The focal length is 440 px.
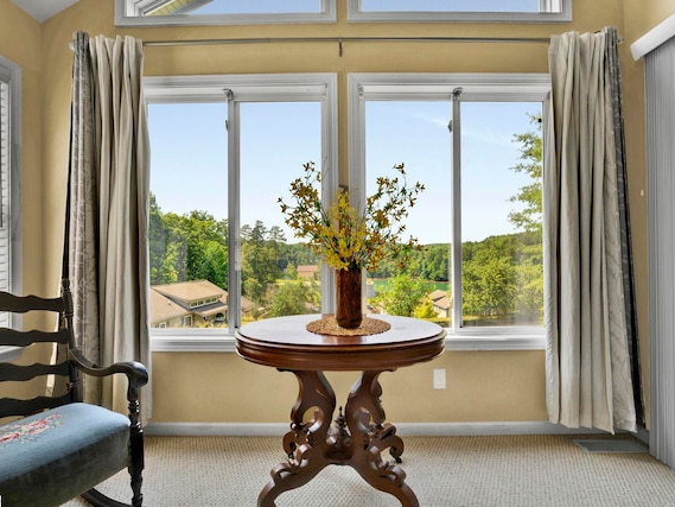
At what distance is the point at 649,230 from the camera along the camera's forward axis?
2.36 metres

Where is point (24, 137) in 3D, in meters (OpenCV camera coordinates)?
(-1.81, -0.67, 2.58)

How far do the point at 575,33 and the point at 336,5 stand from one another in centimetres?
138

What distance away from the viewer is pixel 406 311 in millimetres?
2728

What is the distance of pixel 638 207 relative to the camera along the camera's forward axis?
2515 mm

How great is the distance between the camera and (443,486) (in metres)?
2.07

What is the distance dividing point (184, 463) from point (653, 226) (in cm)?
280

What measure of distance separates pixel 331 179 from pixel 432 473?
168cm

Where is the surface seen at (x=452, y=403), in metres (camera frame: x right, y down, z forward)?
(0.69, 0.90, 2.62)

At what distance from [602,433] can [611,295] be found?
0.88 metres

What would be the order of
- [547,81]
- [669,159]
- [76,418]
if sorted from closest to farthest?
[76,418] < [669,159] < [547,81]

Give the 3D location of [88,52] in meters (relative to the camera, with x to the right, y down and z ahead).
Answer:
(-1.40, -1.13, 2.50)

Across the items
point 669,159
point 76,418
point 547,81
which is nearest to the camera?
point 76,418

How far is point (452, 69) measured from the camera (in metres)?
2.60

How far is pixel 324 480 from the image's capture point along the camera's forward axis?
2.13m

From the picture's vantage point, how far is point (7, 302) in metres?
1.86

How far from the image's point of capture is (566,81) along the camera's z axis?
7.92 feet

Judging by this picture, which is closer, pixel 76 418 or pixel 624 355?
pixel 76 418

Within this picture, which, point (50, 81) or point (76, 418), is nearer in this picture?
point (76, 418)

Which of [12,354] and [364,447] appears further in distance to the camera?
[12,354]

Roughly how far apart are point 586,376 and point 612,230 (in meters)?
0.82

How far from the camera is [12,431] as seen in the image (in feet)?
5.24

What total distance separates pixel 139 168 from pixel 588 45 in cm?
262
